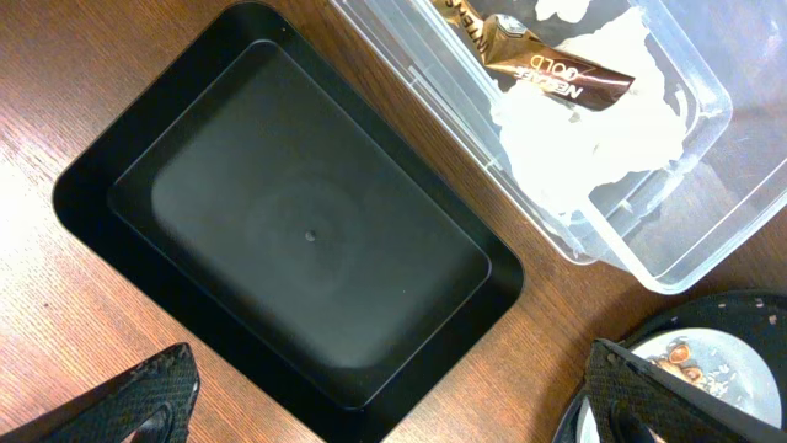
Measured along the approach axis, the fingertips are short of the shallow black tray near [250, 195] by 19.9 cm.
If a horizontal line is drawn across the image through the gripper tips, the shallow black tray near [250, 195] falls above it.
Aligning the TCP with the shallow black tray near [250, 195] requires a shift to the left.
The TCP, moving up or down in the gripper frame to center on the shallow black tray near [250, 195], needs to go 3.8 cm down.
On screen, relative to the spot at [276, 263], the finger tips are lower.
